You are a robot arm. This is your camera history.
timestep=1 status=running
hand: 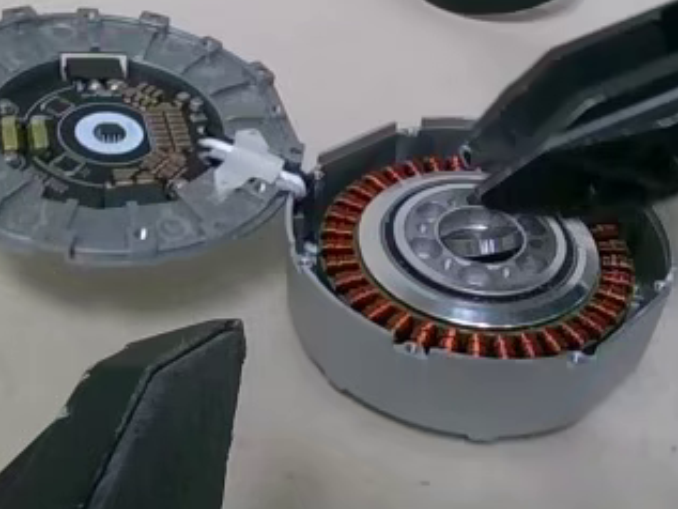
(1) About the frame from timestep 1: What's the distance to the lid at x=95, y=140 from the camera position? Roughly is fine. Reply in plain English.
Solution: Approximately 19 centimetres.
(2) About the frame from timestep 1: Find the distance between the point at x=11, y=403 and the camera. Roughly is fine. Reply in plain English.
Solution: Depth: 18 centimetres.
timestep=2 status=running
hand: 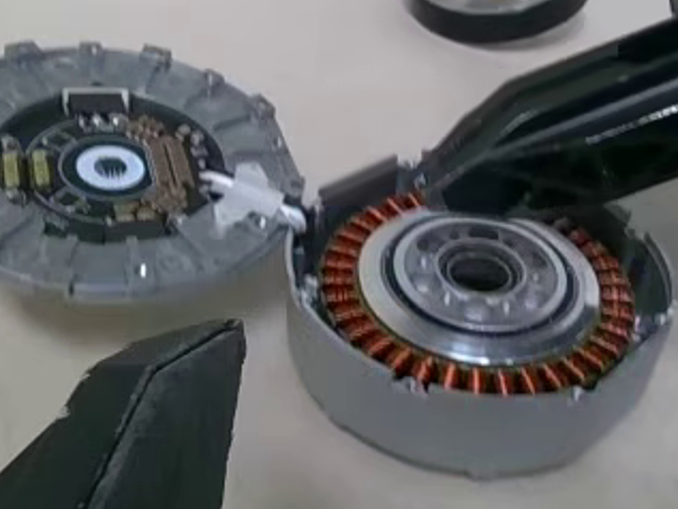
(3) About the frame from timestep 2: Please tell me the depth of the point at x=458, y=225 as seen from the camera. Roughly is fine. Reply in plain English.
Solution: Estimated at 19 centimetres.
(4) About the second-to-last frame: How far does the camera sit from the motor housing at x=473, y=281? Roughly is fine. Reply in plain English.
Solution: About 17 centimetres from the camera.
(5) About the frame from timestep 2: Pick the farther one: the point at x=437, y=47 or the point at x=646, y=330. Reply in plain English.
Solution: The point at x=437, y=47 is deeper.
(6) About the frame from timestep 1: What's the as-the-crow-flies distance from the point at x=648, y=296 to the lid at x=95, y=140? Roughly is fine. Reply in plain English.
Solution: ~12 centimetres
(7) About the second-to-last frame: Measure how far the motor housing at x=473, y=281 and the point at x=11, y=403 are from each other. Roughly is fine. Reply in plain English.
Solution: Just about 10 centimetres.
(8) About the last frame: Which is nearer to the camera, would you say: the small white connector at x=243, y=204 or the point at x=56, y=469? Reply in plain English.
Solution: The nearer one is the point at x=56, y=469.
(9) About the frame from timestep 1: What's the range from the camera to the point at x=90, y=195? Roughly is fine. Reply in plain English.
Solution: I'd estimate 18 centimetres.
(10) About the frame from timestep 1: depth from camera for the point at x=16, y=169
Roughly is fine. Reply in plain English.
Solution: It's roughly 18 centimetres from the lens.
